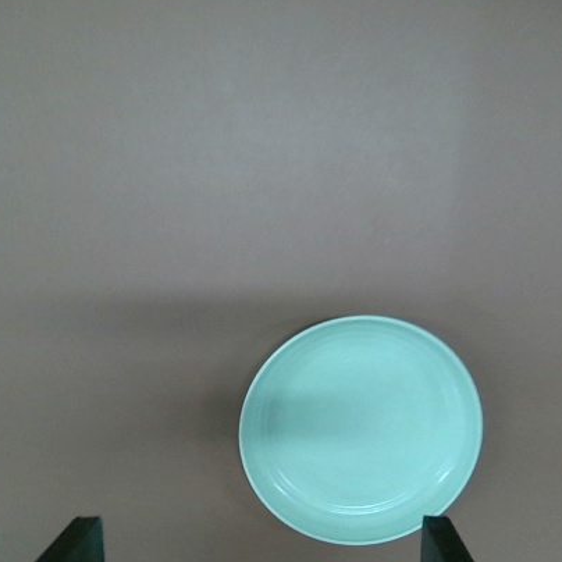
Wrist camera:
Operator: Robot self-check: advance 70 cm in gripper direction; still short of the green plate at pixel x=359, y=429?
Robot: No.
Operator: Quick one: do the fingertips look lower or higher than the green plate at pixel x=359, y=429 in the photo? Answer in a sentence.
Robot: The fingertips are lower in the photo.
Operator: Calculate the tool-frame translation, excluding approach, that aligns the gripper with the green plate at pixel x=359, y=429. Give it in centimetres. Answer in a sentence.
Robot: Move 6.2 cm right and 5.3 cm down.
